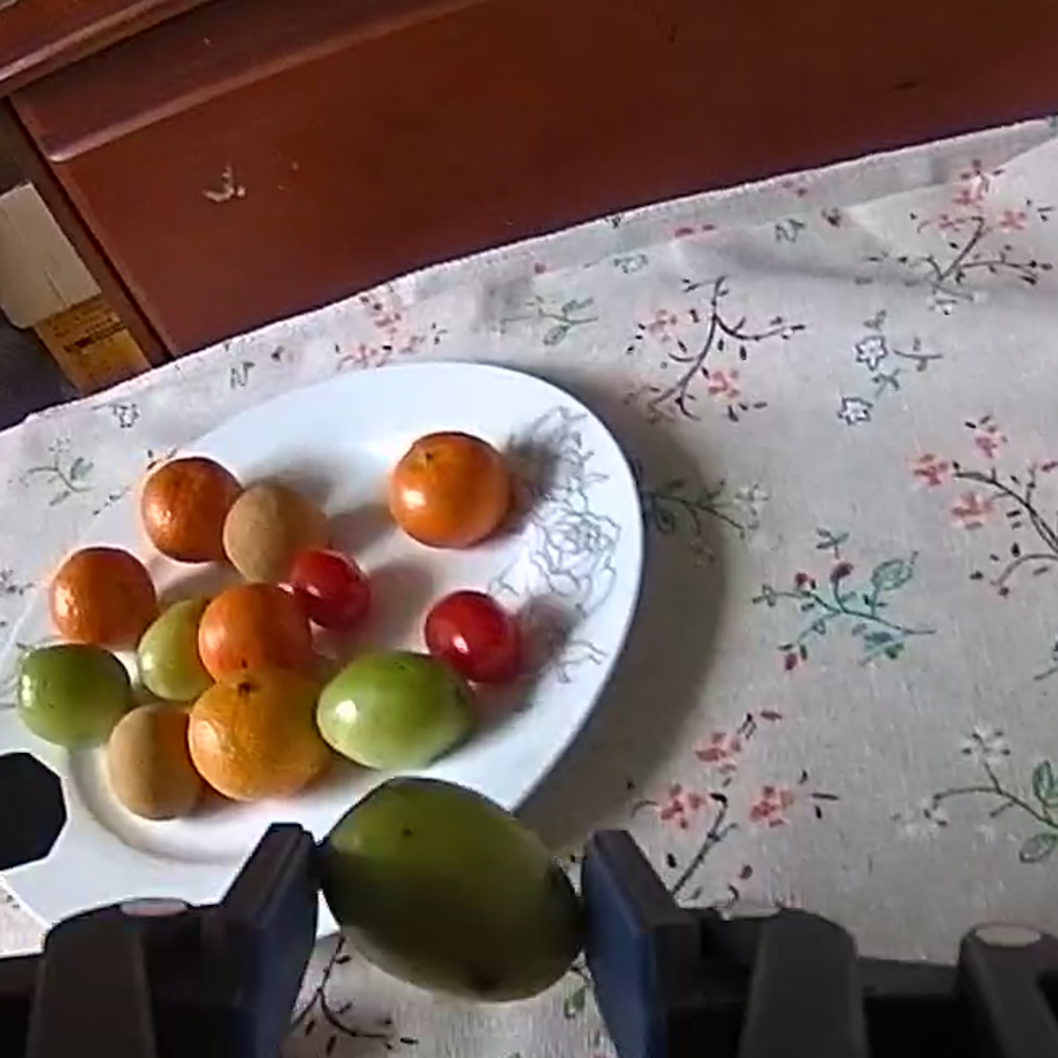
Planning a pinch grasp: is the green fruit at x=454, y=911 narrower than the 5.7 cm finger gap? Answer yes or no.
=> Yes
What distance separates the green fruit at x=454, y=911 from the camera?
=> 13.7 cm
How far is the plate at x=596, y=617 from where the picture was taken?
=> 28.4 cm
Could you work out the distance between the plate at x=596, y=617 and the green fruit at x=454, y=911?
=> 15.4 cm
